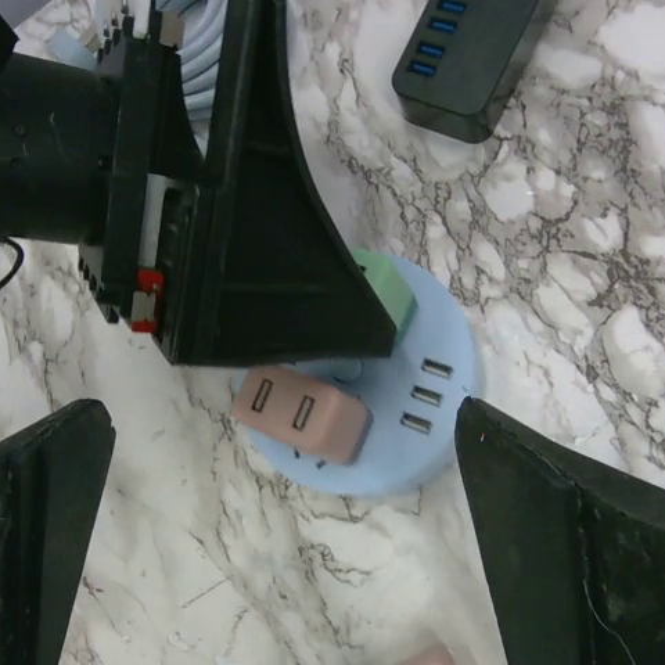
If the picture loses rows of pixels from its top, does the black power strip outlast the round blue socket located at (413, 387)? Answer in JSON.
Answer: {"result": "no"}
To crop the black power strip out of the photo while keeping the round blue socket, which edge should you trim from: bottom or top? Answer in JSON.
Answer: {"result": "top"}
